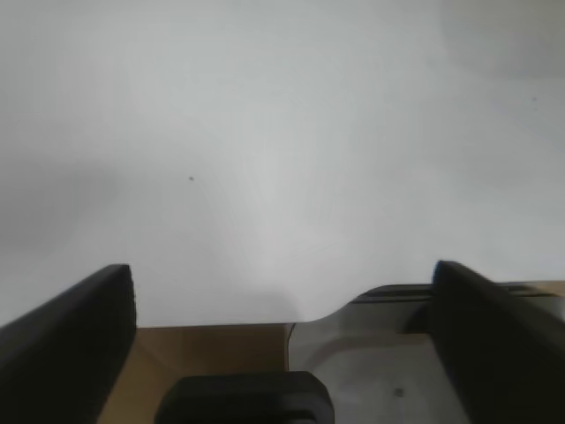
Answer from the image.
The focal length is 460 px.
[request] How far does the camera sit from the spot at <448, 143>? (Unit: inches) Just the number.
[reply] 12.1
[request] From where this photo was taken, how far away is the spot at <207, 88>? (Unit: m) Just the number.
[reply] 0.294
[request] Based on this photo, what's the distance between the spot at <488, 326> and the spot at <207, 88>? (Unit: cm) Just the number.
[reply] 24.1
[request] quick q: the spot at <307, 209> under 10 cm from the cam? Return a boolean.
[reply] False
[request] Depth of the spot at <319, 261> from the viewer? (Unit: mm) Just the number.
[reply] 300
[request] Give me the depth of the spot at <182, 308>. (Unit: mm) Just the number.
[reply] 293
